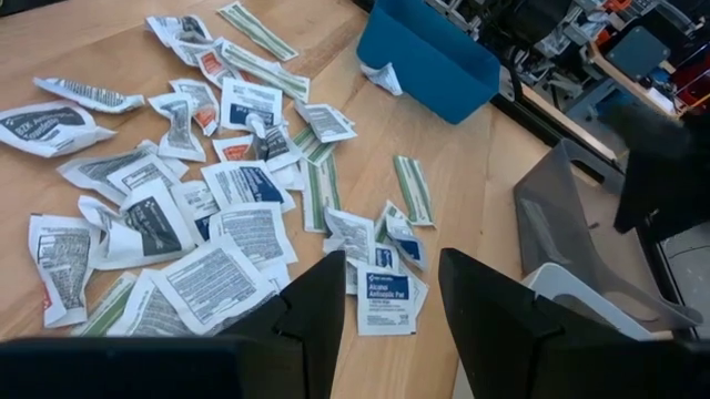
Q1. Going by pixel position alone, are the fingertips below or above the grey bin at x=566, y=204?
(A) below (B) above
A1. A

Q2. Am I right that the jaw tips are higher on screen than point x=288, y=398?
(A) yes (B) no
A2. A

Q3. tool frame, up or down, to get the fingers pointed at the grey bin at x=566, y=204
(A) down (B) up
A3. A

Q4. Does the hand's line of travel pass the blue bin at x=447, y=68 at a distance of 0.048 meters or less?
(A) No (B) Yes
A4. A

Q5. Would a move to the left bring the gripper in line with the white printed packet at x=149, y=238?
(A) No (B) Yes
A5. B

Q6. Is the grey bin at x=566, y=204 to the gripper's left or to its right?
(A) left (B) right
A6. B

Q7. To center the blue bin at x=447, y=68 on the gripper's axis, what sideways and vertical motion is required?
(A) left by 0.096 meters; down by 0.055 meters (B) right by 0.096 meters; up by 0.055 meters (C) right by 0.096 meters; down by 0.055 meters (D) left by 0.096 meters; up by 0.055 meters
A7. B

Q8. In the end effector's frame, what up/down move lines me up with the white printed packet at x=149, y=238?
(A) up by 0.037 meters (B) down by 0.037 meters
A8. B

